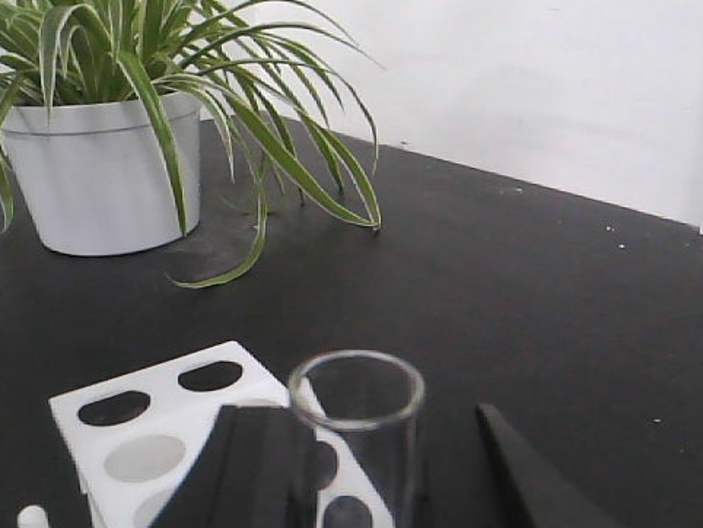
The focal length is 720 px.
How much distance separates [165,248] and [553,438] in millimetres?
372

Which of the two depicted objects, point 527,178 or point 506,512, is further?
point 527,178

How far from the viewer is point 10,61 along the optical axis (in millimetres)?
507

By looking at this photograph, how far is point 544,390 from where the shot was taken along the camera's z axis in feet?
1.32

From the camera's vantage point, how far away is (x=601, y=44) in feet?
2.11

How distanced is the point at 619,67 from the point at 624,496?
0.43 meters

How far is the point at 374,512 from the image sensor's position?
91mm

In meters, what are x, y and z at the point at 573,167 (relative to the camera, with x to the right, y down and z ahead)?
(0.216, -0.094, 0.703)

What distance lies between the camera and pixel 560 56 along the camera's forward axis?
0.68 meters

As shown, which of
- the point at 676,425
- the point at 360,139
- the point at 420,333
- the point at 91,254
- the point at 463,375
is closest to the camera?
the point at 676,425

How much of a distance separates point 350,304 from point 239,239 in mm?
161

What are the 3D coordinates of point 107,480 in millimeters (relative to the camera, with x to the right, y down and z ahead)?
(-70, 62, 207)

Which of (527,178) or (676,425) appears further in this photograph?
(527,178)

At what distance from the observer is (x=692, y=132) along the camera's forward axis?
23.60 inches

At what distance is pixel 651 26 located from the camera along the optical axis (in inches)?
23.73

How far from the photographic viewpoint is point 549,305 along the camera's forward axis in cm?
49.8

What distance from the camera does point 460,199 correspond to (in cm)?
71.0

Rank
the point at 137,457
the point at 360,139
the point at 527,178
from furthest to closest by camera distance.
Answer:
the point at 360,139 → the point at 527,178 → the point at 137,457

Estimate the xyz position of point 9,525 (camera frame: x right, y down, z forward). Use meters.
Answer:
(-0.149, 0.114, 0.318)

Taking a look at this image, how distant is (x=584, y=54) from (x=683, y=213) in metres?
0.17

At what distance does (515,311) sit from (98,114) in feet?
1.10
